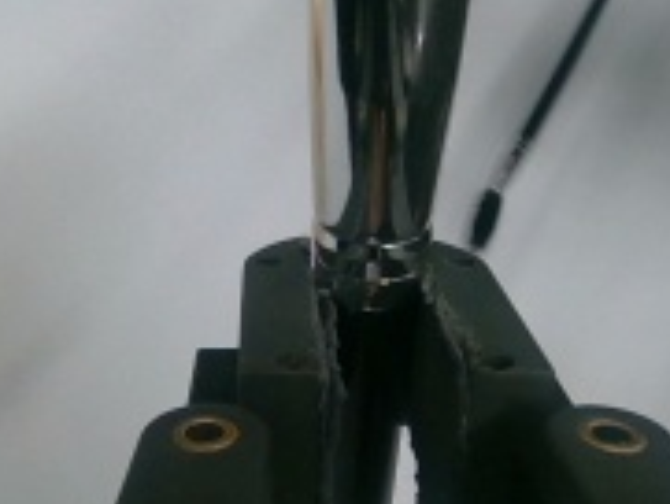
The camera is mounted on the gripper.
The z-distance from the camera to the point at (183,120) is 268 mm.
Out of the point at (146,150) and the point at (527,483), the one further from the camera is the point at (146,150).
Measured from the camera, the closer of the point at (194,483) and the point at (553,131) is the point at (194,483).
In this image, the depth of the point at (409,24) is roughly 76 mm.
